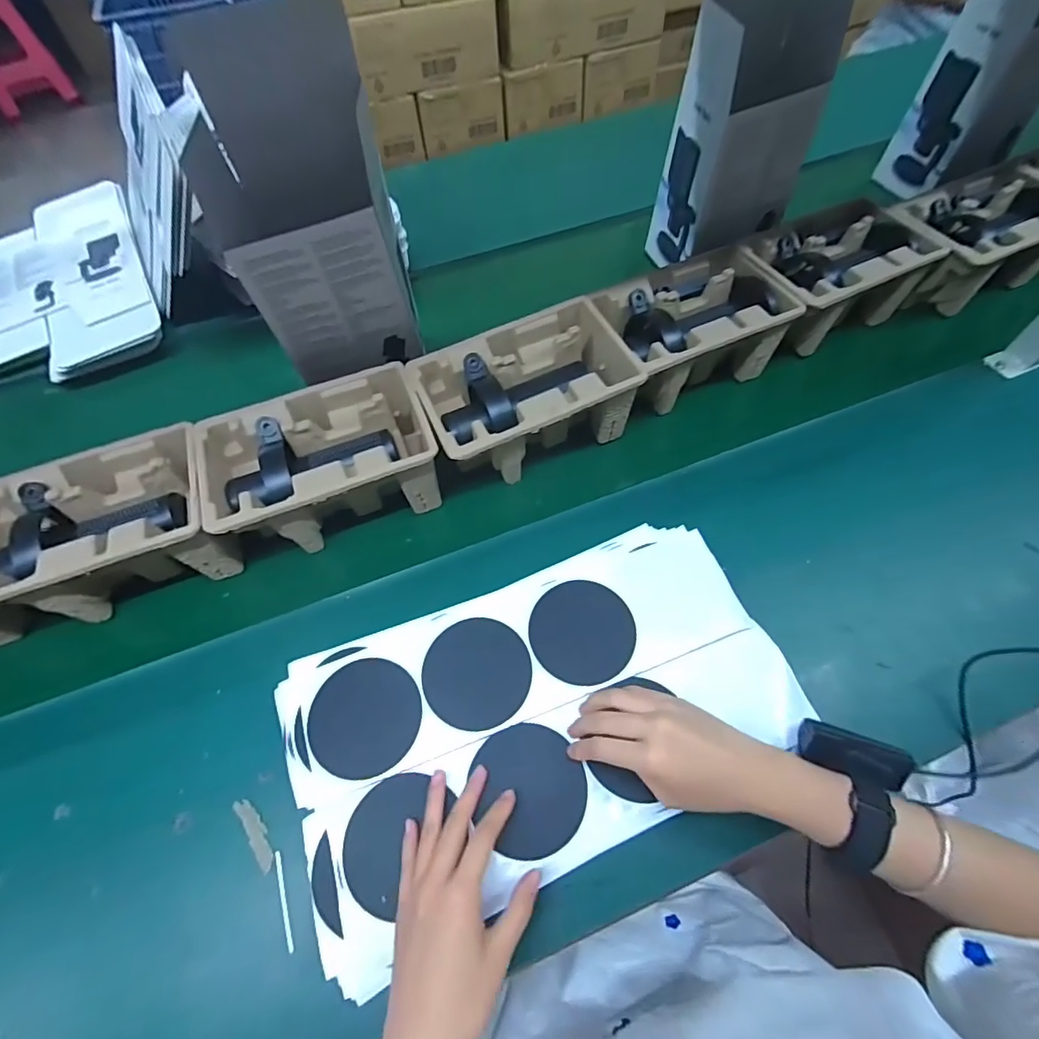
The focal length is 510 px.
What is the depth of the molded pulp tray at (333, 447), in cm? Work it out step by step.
Edge pixels: (199, 505), (432, 432)
Actual size ~ 26.9 cm
Apparent size = sqrt((432 - 199)**2 + (505 - 432)**2) = 244 px
Depth = focal length * actual size / apparent size = 510 * 26.9 / 244 = 56.2 cm
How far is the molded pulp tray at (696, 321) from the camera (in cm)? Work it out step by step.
Edge pixels: (644, 367), (803, 303)
Actual size ~ 21.5 cm
Apparent size = sqrt((803 - 644)**2 + (367 - 303)**2) = 171 px
Depth = focal length * actual size / apparent size = 510 * 21.5 / 171 = 64.1 cm
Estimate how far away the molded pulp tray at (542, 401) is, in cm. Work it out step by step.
Edge pixels: (439, 444), (639, 358)
Actual size ~ 25.3 cm
Apparent size = sqrt((639 - 439)**2 + (444 - 358)**2) = 218 px
Depth = focal length * actual size / apparent size = 510 * 25.3 / 218 = 59.2 cm
